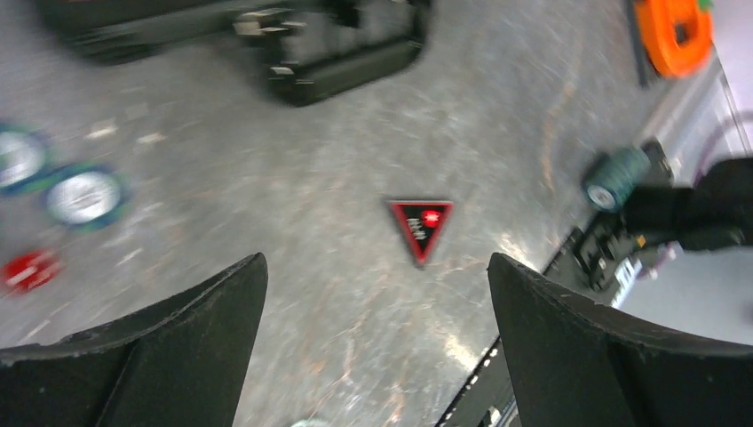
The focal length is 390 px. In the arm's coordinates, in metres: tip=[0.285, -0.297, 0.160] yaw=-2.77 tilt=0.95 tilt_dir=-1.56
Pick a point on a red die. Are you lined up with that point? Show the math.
Red die: at (31, 267)
Spot straight below the gripper: (290, 236)
Error right in the image ≈ -0.146 m
Error up in the image ≈ -0.010 m
Image right, in the arm's axes = (cos(yaw), sin(yaw)) = (cos(-2.77), sin(-2.77)) = (-0.932, -0.363)
Image up, in the arm's axes = (-sin(yaw), cos(yaw)) = (0.363, -0.932)
Move = error right * image right + error up * image up = -0.146 * (-0.932, -0.363) + (-0.010) * (0.363, -0.932) = (0.132, 0.062) m
Target = tip + move = (0.285, -0.297) + (0.132, 0.062) = (0.417, -0.235) m
Length of the move = sqrt(0.132^2 + 0.062^2) = 0.146 m
Lined up (within 0.02 m)? 0.146 >= 0.02, so no
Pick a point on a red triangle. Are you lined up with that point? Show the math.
Red triangle: at (420, 227)
Spot straight below the gripper: (290, 236)
Error right in the image ≈ 0.108 m
Error up in the image ≈ 0.005 m
Image right, in the arm's axes = (cos(yaw), sin(yaw)) = (cos(-2.77), sin(-2.77)) = (-0.932, -0.363)
Image up, in the arm's axes = (-sin(yaw), cos(yaw)) = (0.363, -0.932)
Move = error right * image right + error up * image up = 0.108 * (-0.932, -0.363) + 0.005 * (0.363, -0.932) = (-0.099, -0.044) m
Target = tip + move = (0.285, -0.297) + (-0.099, -0.044) = (0.186, -0.341) m
Length of the move = sqrt((-0.099)^2 + (-0.044)^2) = 0.108 m
Lined up (within 0.02 m)? 0.108 >= 0.02, so no
